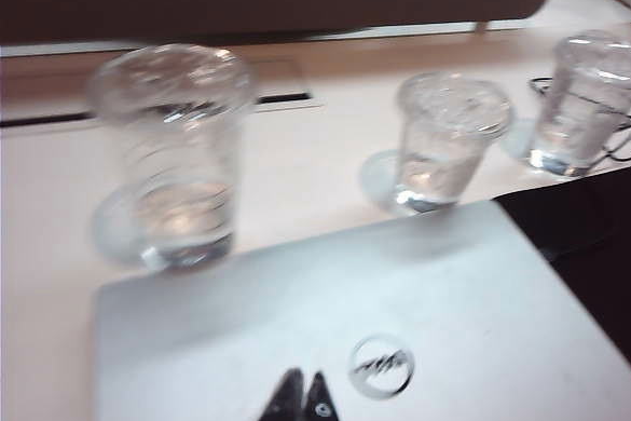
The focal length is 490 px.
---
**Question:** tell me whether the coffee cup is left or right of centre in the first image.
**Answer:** right

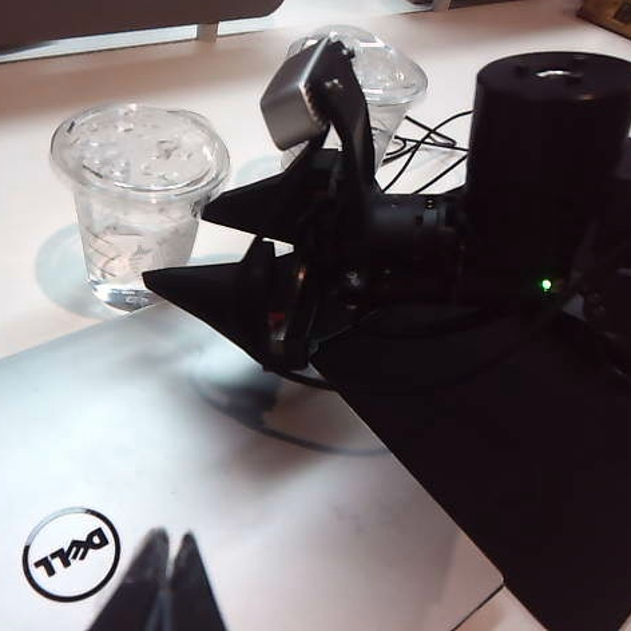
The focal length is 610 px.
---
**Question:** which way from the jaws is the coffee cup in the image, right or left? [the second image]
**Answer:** left

